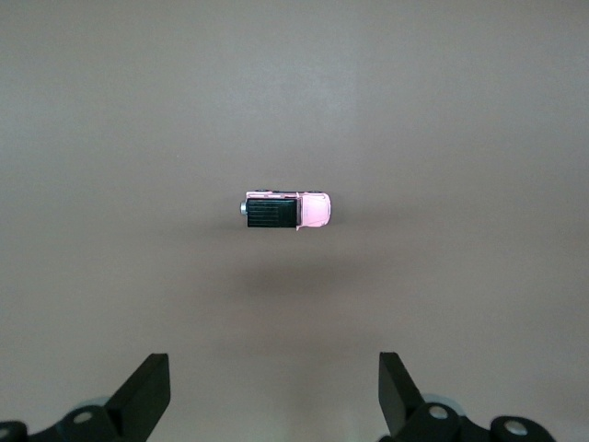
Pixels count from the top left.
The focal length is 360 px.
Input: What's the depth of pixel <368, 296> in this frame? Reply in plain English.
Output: It's about 58.3 centimetres away.
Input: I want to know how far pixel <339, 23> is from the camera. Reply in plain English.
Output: Its depth is about 49.6 centimetres.
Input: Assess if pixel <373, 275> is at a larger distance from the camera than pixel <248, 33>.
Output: yes
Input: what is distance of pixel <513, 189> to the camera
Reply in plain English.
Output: Pixel <513, 189> sits about 54.5 centimetres away.
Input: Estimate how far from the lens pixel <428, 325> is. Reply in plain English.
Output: It's about 59.3 centimetres away.
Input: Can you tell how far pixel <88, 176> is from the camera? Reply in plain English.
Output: About 54.3 centimetres.
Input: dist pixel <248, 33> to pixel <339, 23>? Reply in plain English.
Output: I'd say 12.9 centimetres.
